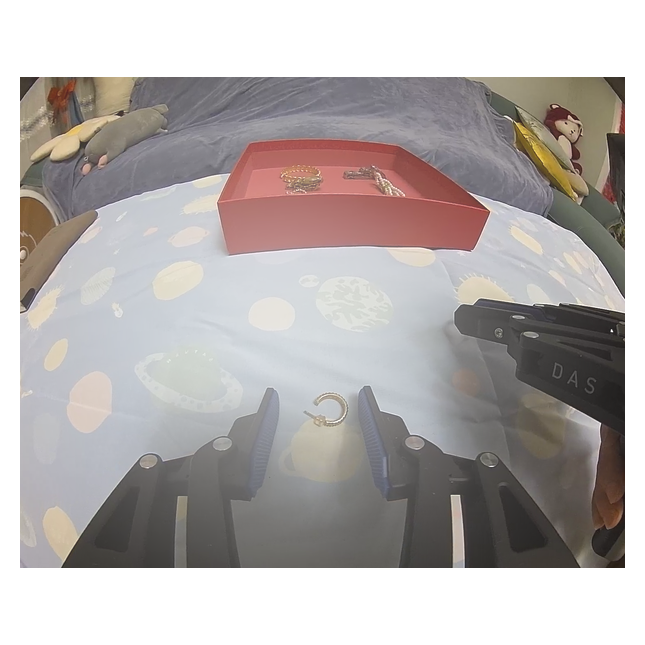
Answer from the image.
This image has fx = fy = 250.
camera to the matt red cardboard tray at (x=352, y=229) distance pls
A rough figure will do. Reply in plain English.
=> From where the picture was taken, the matt red cardboard tray at (x=352, y=229) is about 20 cm away.
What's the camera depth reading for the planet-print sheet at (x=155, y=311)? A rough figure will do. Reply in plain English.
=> The camera sees the planet-print sheet at (x=155, y=311) at a depth of 16 cm.
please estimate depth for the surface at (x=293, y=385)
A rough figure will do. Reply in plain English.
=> Measured from the camera, the surface at (x=293, y=385) is 13 cm away.
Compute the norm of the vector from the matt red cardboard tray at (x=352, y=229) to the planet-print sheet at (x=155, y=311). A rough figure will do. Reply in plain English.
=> Measured point to point, the matt red cardboard tray at (x=352, y=229) and the planet-print sheet at (x=155, y=311) are 16 cm apart.
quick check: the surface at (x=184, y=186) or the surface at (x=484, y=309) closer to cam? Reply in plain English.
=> Between the surface at (x=184, y=186) and the surface at (x=484, y=309), the one that comes first in depth is the surface at (x=484, y=309).
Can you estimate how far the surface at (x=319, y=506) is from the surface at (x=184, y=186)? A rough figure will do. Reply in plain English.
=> The straight-line distance between the surface at (x=184, y=186) and the surface at (x=319, y=506) is 41 cm.
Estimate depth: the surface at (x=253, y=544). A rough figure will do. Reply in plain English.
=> The range from the camera to the surface at (x=253, y=544) is 8 cm.
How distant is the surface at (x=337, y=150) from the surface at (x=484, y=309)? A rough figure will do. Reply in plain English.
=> Taking depth into account, the surface at (x=484, y=309) and the surface at (x=337, y=150) are 34 cm apart.
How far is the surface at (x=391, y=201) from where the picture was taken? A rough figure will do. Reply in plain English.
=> As far as I can tell, the surface at (x=391, y=201) is 18 cm from the camera.
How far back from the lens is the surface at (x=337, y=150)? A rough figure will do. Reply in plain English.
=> In camera coordinates, the surface at (x=337, y=150) has a depth of 33 cm.
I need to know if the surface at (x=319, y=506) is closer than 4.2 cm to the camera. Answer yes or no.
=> No.
